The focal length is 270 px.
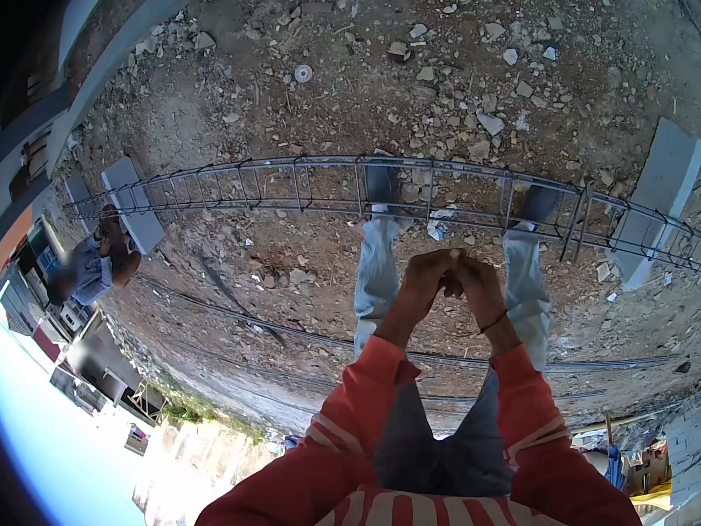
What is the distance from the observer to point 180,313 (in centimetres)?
258.0

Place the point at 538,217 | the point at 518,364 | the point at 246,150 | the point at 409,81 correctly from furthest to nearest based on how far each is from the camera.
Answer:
the point at 246,150 → the point at 538,217 → the point at 409,81 → the point at 518,364

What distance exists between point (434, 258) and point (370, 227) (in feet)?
1.40

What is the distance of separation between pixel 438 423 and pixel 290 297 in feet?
7.02

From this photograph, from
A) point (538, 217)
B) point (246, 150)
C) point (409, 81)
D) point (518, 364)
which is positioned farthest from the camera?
point (246, 150)

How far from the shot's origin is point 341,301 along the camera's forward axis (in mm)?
1385

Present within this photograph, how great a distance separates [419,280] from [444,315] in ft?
2.97

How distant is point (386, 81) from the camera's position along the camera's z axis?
0.64 metres

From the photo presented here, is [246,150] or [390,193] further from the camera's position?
[246,150]

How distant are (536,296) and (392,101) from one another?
0.65 metres

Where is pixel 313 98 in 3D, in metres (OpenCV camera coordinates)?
(-0.133, -0.519, 0.735)

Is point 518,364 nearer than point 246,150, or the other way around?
point 518,364

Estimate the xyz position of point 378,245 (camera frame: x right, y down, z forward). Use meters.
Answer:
(0.077, -0.047, 0.749)

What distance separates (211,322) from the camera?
7.706 ft

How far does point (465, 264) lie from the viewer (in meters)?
0.40

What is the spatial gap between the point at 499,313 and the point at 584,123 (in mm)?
695

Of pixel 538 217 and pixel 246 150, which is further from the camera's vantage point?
pixel 246 150

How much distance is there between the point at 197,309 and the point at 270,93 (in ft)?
7.26

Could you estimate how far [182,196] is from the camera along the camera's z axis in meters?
1.22

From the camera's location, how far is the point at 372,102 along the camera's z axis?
693 millimetres

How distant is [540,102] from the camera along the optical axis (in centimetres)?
51.5

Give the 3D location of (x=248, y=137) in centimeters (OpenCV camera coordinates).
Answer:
(-39.6, -46.9, 88.6)

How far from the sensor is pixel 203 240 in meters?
1.43
